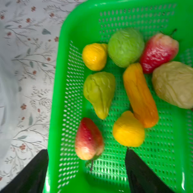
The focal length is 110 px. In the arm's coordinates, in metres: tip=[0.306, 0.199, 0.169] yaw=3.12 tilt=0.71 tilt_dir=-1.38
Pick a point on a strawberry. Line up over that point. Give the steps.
Strawberry: pixel (88, 138)
Spot straight below the gripper: (96, 136)
Offset right in the image ≈ -0.014 m
Offset up in the image ≈ -0.002 m
Image right, in the arm's axes = (cos(yaw), sin(yaw)) = (cos(3.12), sin(3.12)) = (-1.000, 0.022)
Image up, in the arm's axes = (-sin(yaw), cos(yaw)) = (-0.022, -1.000)
Move = offset right × image right + offset up × image up = -0.014 × (-1.000, 0.022) + (-0.002) × (-0.022, -1.000) = (0.014, 0.002) m
New position = tip + move = (0.306, 0.199) + (0.014, 0.002) = (0.320, 0.201) m
Length of the move = √(0.014² + 0.002²) = 0.014 m
Lined up before moving (within 0.02 m)? 0.014 < 0.02, so yes
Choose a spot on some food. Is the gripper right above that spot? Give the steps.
Food: pixel (139, 95)
Spot straight below the gripper: (96, 136)
Offset right in the image ≈ 0.082 m
Offset up in the image ≈ 0.069 m
Image right, in the arm's axes = (cos(yaw), sin(yaw)) = (cos(3.12), sin(3.12)) = (-1.000, 0.022)
Image up, in the arm's axes = (-sin(yaw), cos(yaw)) = (-0.022, -1.000)
Move = offset right × image right + offset up × image up = 0.082 × (-1.000, 0.022) + 0.069 × (-0.022, -1.000) = (-0.084, -0.067) m
New position = tip + move = (0.306, 0.199) + (-0.084, -0.067) = (0.222, 0.132) m
Length of the move = √((-0.084)² + (-0.067)²) = 0.107 m
Lined up (within 0.02 m)? 0.107 ≥ 0.02, so no
